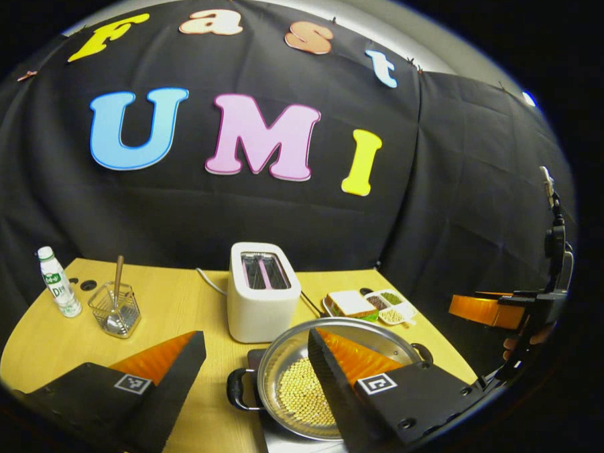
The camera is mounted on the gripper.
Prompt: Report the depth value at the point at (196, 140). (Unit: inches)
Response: Its depth is about 21.8 in.

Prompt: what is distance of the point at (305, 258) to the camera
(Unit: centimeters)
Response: 88.6 cm or so.

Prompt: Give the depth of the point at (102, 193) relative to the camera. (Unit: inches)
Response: The camera is 18.4 in from the point at (102, 193).

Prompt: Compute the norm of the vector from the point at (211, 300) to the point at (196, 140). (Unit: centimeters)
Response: Approximately 53.1 cm.

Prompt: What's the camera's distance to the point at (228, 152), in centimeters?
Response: Maybe 61.1 cm.

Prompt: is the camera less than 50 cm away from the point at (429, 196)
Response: No.

